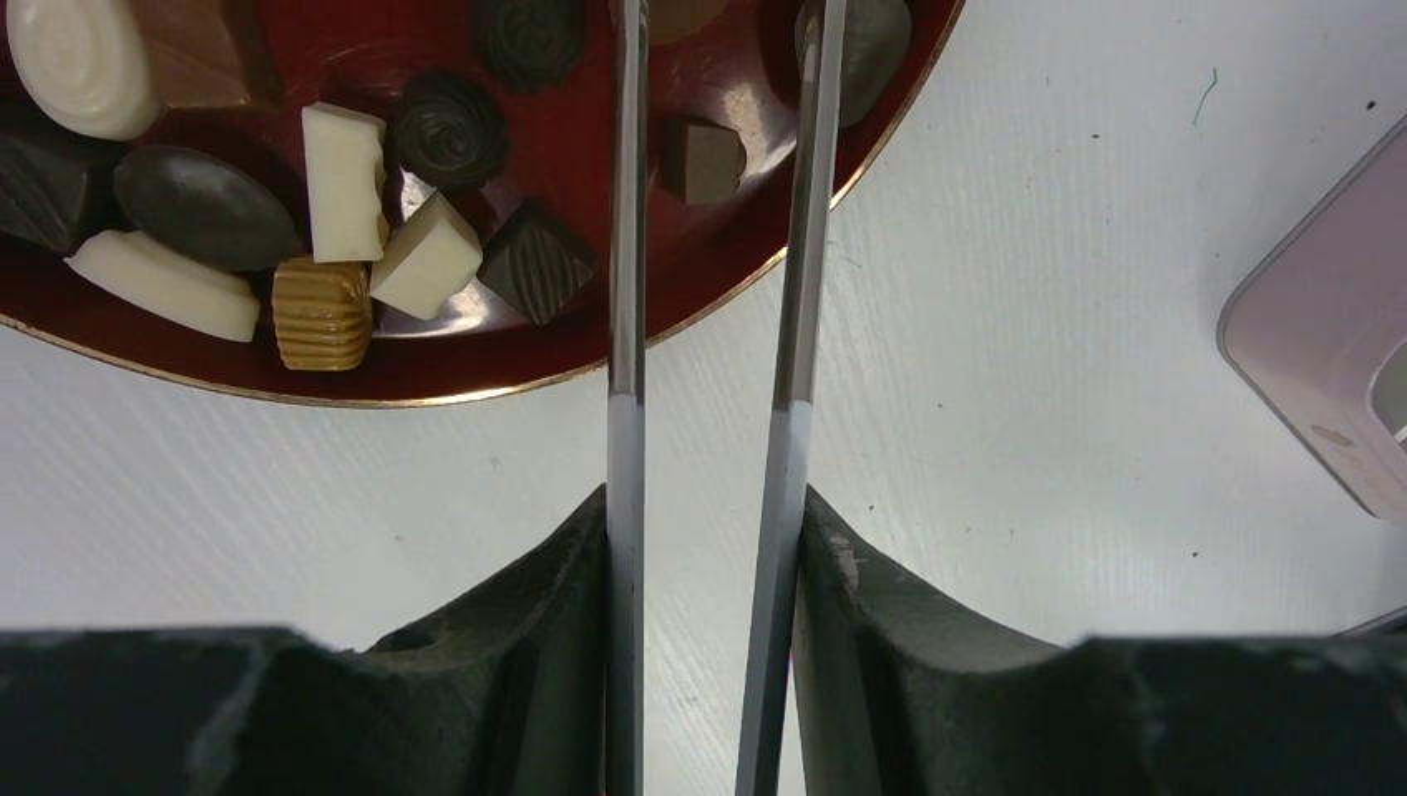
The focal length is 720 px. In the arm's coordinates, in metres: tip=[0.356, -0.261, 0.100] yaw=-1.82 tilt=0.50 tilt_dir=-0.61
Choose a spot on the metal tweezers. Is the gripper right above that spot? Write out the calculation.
Metal tweezers: at (788, 440)
Going straight down, the gripper lands at: (654, 348)
Gap right in the image ~ 0.007 m
Gap up in the image ~ 0.026 m (measured parallel to the ground, though from here the point appears below the landing spot)
Image right, in the arm's axes = (cos(yaw), sin(yaw)) = (cos(-1.82), sin(-1.82)) = (-0.247, -0.969)
Image up, in the arm's axes = (-sin(yaw), cos(yaw)) = (0.969, -0.247)
Move = gap right * image right + gap up * image up = 0.007 * (-0.247, -0.969) + 0.026 * (0.969, -0.247) = (0.023, -0.013) m
Goal = tip + move = (0.356, -0.261) + (0.023, -0.013) = (0.379, -0.274) m
Distance to move = sqrt(0.023**2 + (-0.013)**2) = 0.026 m
Lined up (within 0.02 m)? 0.026 >= 0.02, so no
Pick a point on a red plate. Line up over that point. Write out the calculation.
Red plate: at (349, 45)
Going straight down, the gripper lands at: (654, 348)
Gap right in the image ~ -0.073 m
Gap up in the image ~ 0.087 m
Image right, in the arm's axes = (cos(yaw), sin(yaw)) = (cos(-1.82), sin(-1.82)) = (-0.247, -0.969)
Image up, in the arm's axes = (-sin(yaw), cos(yaw)) = (0.969, -0.247)
Move = gap right * image right + gap up * image up = -0.073 * (-0.247, -0.969) + 0.087 * (0.969, -0.247) = (0.102, 0.049) m
Goal = tip + move = (0.356, -0.261) + (0.102, 0.049) = (0.458, -0.212) m
Distance to move = sqrt(0.102**2 + 0.049**2) = 0.113 m
Lined up before moving (within 0.02 m)? 0.113 >= 0.02, so no
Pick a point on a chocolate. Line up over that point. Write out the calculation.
Chocolate: at (193, 199)
Going straight down, the gripper lands at: (654, 348)
Gap right in the image ~ -0.110 m
Gap up in the image ~ 0.054 m
Image right, in the arm's axes = (cos(yaw), sin(yaw)) = (cos(-1.82), sin(-1.82)) = (-0.247, -0.969)
Image up, in the arm's axes = (-sin(yaw), cos(yaw)) = (0.969, -0.247)
Move = gap right * image right + gap up * image up = -0.110 * (-0.247, -0.969) + 0.054 * (0.969, -0.247) = (0.079, 0.093) m
Goal = tip + move = (0.356, -0.261) + (0.079, 0.093) = (0.435, -0.168) m
Distance to move = sqrt(0.079**2 + 0.093**2) = 0.122 m
Lined up before moving (within 0.02 m)? 0.122 >= 0.02, so no
